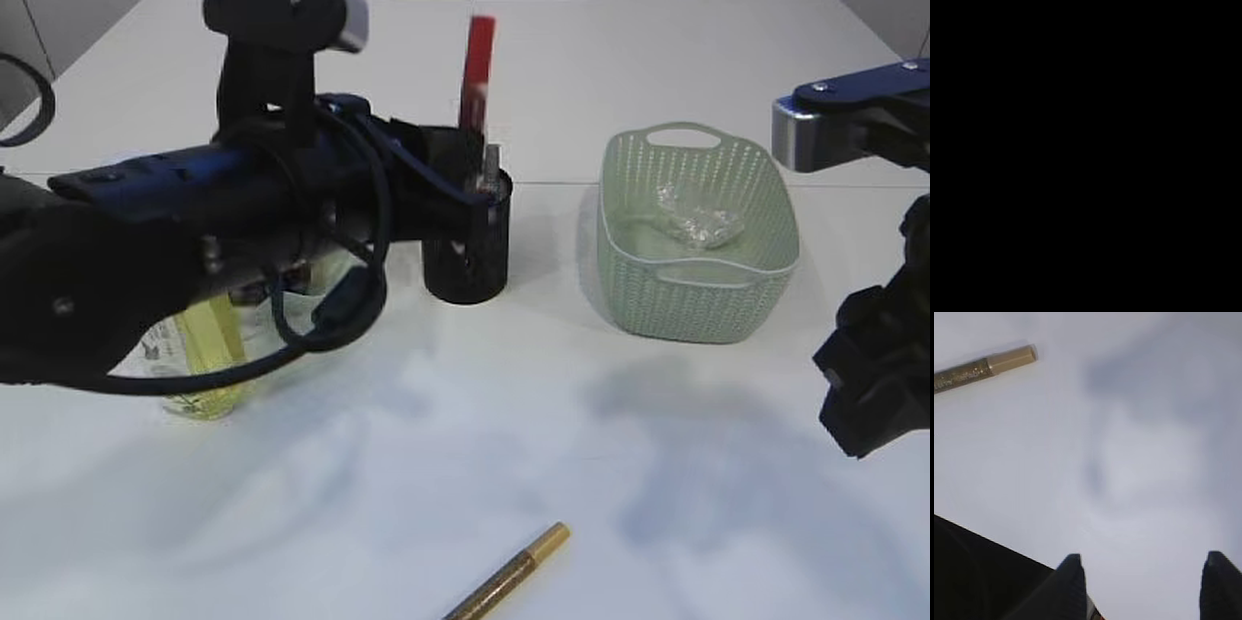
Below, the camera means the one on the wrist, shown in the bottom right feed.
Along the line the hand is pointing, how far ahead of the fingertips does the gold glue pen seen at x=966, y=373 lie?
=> 19.1cm.
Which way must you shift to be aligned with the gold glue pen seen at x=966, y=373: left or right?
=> Left.
